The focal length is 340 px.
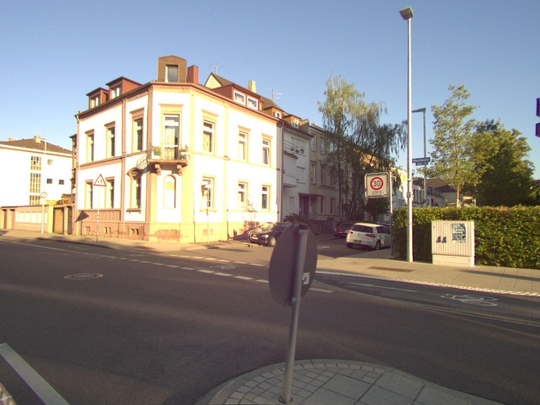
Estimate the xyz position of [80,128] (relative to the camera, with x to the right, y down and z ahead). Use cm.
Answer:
(-1523, -580, 2604)

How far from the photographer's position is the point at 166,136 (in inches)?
811

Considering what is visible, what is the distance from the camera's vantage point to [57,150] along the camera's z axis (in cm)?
4875

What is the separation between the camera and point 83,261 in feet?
36.2

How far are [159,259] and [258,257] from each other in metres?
3.91

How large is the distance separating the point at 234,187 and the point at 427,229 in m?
14.1

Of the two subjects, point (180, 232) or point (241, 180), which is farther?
point (241, 180)

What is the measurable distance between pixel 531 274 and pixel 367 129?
32.3m

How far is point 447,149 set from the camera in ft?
42.0

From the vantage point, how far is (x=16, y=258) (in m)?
11.7

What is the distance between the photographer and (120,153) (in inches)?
875

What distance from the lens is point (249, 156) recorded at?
2516 centimetres

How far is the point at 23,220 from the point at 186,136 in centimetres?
2505

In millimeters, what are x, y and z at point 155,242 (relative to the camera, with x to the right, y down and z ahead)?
(-6846, 2309, 19650)

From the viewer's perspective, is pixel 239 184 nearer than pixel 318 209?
Yes

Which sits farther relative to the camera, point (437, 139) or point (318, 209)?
point (318, 209)

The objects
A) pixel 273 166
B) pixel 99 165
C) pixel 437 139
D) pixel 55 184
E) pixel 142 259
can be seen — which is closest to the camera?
pixel 142 259

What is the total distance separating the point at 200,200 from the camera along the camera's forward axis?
21.0m

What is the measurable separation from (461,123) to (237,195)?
1467 cm

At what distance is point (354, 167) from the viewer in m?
39.4

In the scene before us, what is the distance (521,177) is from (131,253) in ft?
71.9

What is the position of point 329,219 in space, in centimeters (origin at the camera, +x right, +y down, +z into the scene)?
(666, 190, 3875)

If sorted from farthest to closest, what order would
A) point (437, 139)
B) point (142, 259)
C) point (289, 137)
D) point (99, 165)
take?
point (289, 137), point (99, 165), point (437, 139), point (142, 259)
